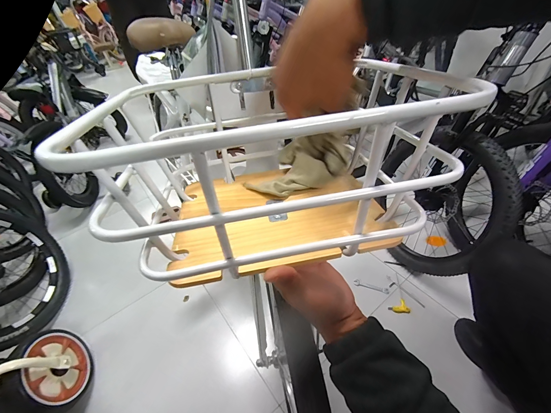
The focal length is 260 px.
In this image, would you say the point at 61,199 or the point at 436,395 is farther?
the point at 61,199

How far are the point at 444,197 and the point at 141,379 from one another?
46.20 inches

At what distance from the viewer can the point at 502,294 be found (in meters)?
0.498

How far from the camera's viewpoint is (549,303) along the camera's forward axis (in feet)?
1.463

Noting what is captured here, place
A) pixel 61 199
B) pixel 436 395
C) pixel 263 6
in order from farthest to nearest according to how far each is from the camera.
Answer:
pixel 263 6 → pixel 61 199 → pixel 436 395

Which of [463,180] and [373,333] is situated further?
[463,180]

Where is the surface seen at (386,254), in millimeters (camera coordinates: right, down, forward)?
(445, 191, 1031)

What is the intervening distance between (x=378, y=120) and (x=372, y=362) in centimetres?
23.8

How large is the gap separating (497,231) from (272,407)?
78.1cm

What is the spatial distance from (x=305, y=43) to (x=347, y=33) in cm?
3.5

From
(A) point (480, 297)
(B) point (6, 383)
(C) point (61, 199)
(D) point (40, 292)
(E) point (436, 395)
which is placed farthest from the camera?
(C) point (61, 199)

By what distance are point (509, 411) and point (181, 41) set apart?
1.307 m

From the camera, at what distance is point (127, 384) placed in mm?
815

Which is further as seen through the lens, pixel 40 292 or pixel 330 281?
pixel 40 292

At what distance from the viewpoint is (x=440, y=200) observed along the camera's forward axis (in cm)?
88.5

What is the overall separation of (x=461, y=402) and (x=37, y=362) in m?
1.131

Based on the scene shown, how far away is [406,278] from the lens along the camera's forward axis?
3.112 feet

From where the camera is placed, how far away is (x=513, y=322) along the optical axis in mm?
492

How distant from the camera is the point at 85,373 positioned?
78.6 cm

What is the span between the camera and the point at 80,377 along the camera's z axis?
76.4cm

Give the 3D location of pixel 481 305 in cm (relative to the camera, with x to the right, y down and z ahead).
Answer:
(43.2, 20.9, 53.8)

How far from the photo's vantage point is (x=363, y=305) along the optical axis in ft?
2.907

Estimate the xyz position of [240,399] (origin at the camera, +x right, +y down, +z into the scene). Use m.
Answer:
(-0.107, 0.584, 0.777)
